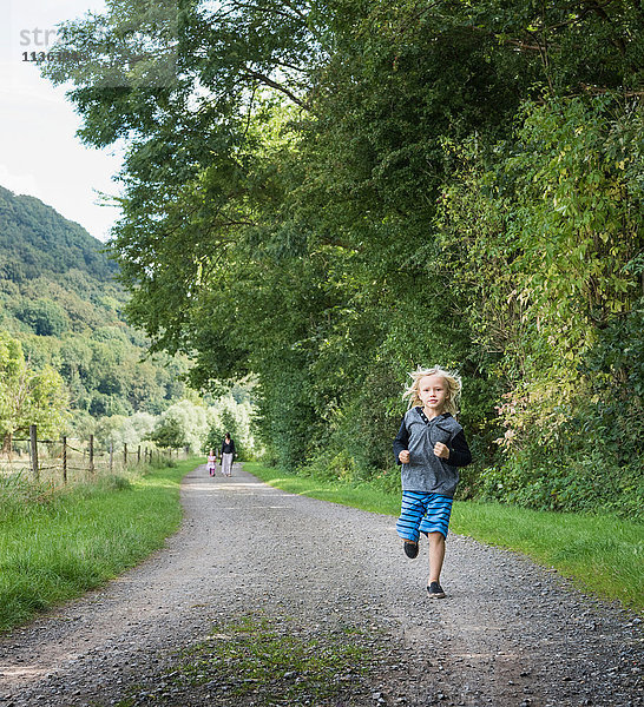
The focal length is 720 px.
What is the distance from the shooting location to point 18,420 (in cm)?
6325

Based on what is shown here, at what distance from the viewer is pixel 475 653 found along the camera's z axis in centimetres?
429

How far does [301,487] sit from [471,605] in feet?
61.2

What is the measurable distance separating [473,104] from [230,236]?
12.1 meters

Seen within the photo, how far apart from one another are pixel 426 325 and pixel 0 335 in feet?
223

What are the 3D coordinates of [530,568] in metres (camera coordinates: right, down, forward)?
(2.13, 2.20, 7.34)

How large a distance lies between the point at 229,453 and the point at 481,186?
1036 inches

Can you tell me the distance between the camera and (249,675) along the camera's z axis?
388 cm

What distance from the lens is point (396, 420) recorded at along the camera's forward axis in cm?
2056

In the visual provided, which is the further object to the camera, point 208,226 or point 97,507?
point 208,226

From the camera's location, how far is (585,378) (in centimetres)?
1073

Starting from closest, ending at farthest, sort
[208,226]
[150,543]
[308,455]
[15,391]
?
1. [150,543]
2. [208,226]
3. [308,455]
4. [15,391]

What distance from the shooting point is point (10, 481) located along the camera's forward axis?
39.3 feet

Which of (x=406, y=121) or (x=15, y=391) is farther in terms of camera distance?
(x=15, y=391)

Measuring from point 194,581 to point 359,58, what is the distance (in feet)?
35.7

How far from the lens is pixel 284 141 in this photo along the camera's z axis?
86.1 ft

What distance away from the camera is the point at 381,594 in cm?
622

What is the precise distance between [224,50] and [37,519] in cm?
1273

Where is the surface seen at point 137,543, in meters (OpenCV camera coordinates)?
(-2.44, 2.52, 9.50)

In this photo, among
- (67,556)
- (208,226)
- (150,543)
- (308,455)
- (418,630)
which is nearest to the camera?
(418,630)

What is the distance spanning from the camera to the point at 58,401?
63.5 m

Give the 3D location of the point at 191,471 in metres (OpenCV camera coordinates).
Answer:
(-8.00, 7.28, 44.06)

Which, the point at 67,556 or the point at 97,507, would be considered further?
the point at 97,507
